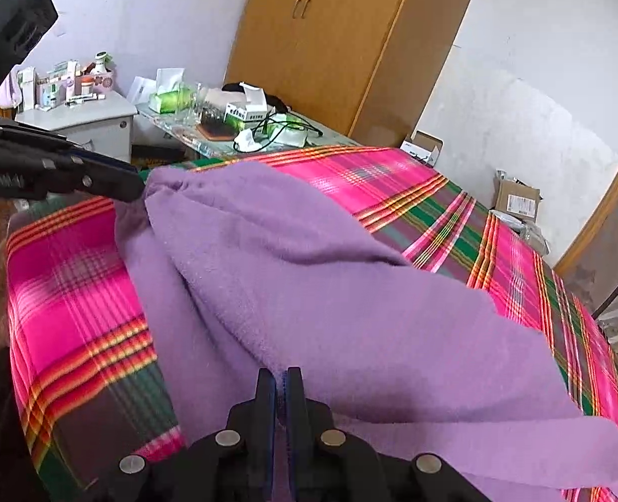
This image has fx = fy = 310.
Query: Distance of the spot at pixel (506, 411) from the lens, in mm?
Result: 161
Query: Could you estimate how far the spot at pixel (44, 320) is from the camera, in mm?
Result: 131
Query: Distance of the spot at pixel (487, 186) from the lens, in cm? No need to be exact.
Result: 128
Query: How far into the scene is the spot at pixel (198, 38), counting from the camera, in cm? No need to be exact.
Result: 117
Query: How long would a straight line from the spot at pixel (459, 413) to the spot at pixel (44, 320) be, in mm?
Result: 259
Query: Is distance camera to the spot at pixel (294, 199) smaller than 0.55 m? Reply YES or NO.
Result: YES
